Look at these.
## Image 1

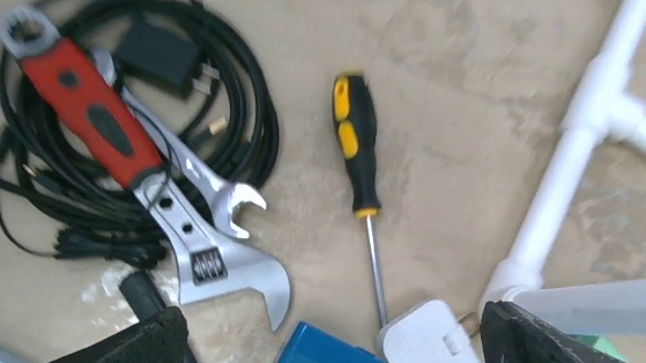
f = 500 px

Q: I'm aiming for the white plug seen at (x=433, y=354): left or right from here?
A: right
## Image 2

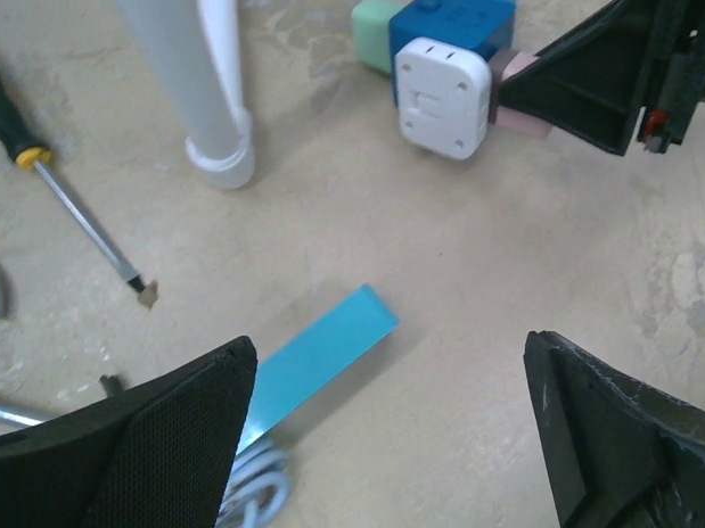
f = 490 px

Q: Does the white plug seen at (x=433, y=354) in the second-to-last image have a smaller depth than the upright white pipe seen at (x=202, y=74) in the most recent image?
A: no
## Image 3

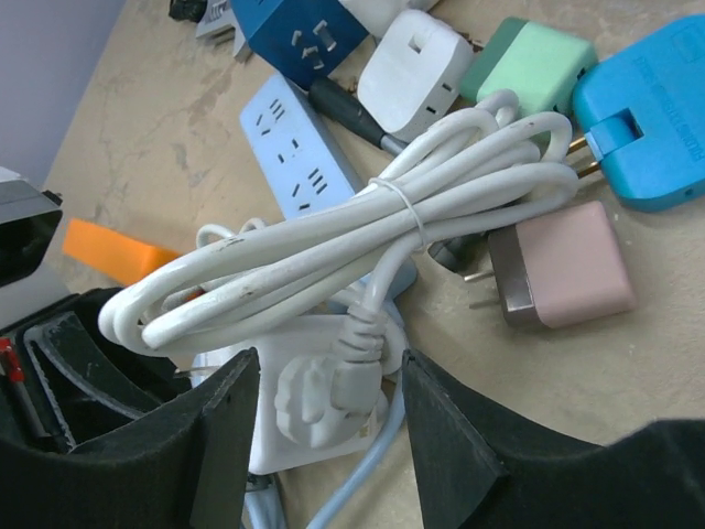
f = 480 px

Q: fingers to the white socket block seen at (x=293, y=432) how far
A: 1.6 in
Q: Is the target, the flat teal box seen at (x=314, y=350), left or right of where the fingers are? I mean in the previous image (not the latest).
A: left
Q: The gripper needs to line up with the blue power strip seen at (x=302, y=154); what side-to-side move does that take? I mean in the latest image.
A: left by 0.7 in
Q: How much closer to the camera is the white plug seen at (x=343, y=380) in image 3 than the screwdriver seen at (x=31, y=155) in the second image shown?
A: 4.5 in
